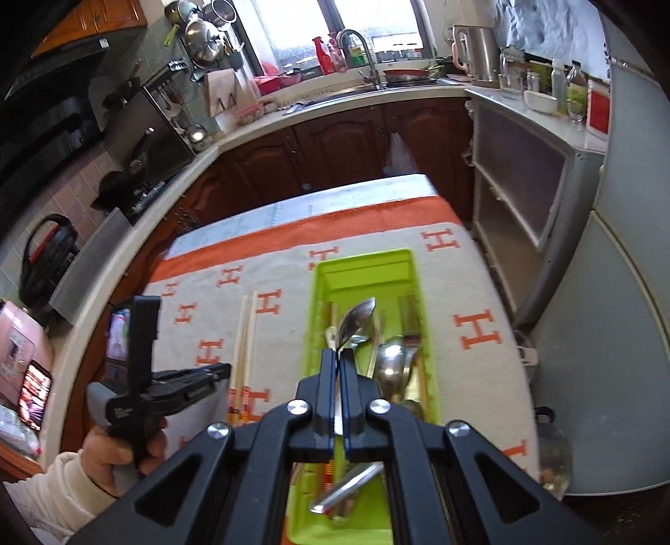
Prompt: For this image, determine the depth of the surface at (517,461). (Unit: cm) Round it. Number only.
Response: 15

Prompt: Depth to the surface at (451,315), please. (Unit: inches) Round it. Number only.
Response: 11

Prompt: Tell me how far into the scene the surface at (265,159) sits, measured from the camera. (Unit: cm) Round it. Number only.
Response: 99

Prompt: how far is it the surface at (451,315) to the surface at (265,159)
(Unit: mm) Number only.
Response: 1031

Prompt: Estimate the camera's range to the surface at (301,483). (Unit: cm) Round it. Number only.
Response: 17

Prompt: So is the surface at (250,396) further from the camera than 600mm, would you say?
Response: no

